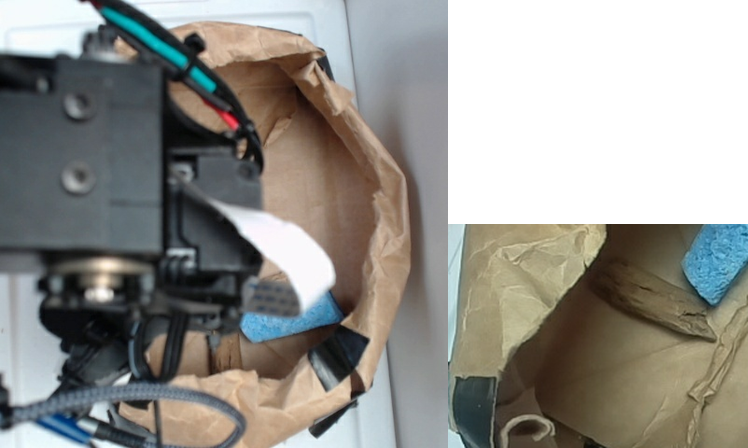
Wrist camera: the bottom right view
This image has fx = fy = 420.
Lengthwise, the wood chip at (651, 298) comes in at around 2.7in.
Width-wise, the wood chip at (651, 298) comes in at 0.8in.
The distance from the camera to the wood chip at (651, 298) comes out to 7.9in.
